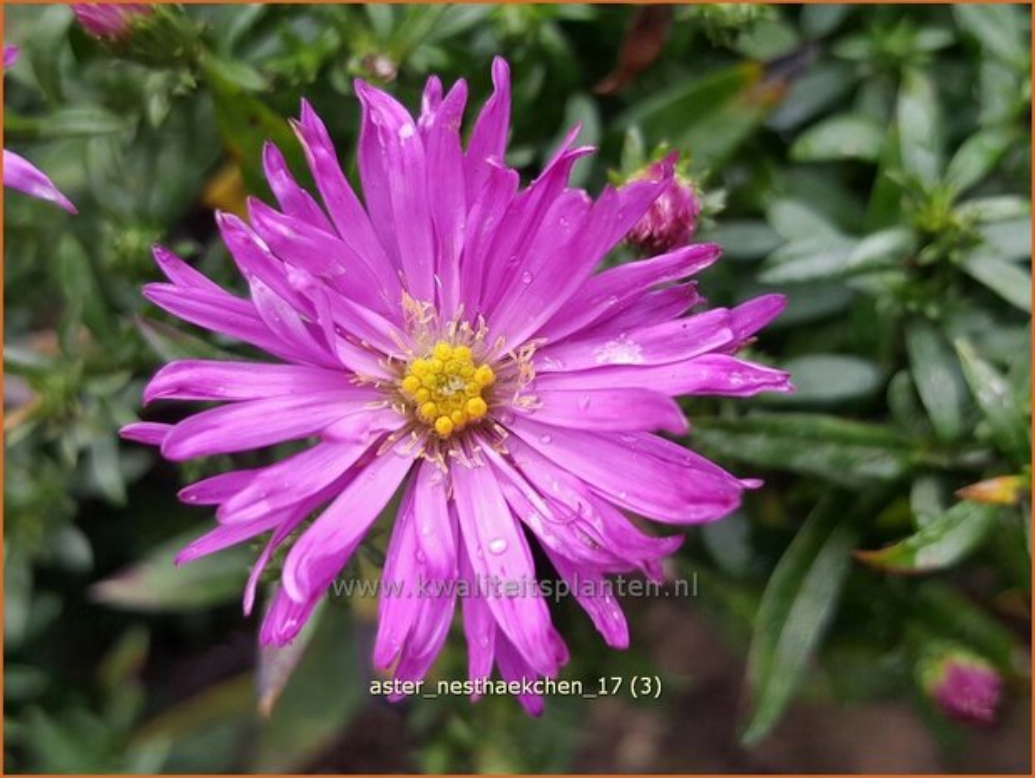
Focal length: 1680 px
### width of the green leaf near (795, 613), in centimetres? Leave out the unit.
0.5

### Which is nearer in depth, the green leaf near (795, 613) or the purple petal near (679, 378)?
purple petal

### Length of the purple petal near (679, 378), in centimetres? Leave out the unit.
1.5

